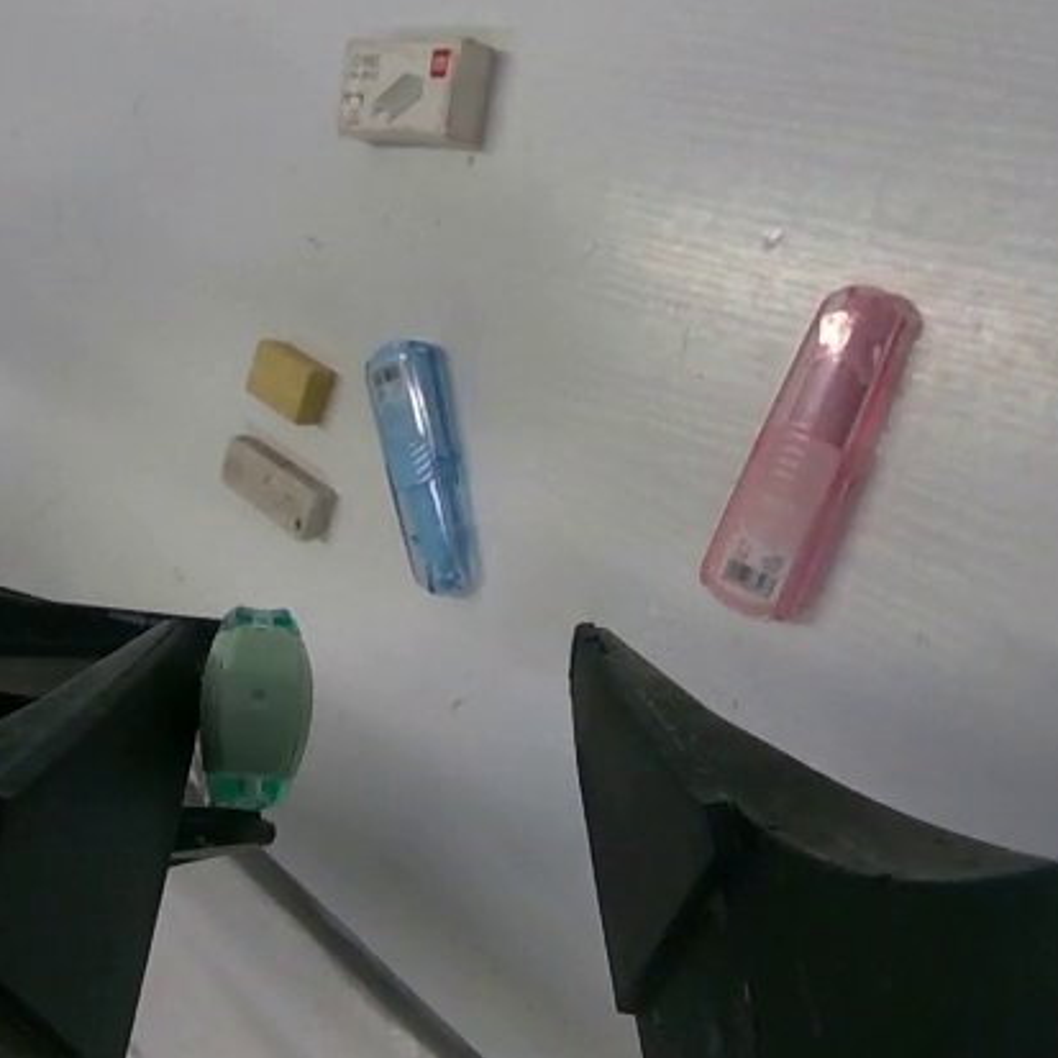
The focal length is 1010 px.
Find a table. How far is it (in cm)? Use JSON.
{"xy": [1015, 167], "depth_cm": 22.0}
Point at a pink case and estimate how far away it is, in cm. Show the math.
Position in the image: (810, 449)
Edges: (744, 614), (880, 290)
Size in the image = sqrt((880 - 744)**2 + (614 - 290)**2) = 351 px
Actual size ~ 8.5 cm
Distance = focal length * actual size / size in the image = 1010 * 8.5 / 351 = 24.5 cm
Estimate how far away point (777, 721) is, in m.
0.262
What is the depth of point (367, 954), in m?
0.374
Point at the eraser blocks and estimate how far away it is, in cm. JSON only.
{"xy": [277, 488], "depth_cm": 38.0}
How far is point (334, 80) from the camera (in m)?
0.365
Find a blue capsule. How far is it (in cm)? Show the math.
Position in the image: (423, 464)
Edges: (401, 343), (445, 595)
Size in the image = sqrt((445 - 401)**2 + (595 - 343)**2) = 256 px
Actual size ~ 8.4 cm
Distance = focal length * actual size / size in the image = 1010 * 8.4 / 256 = 33.1 cm
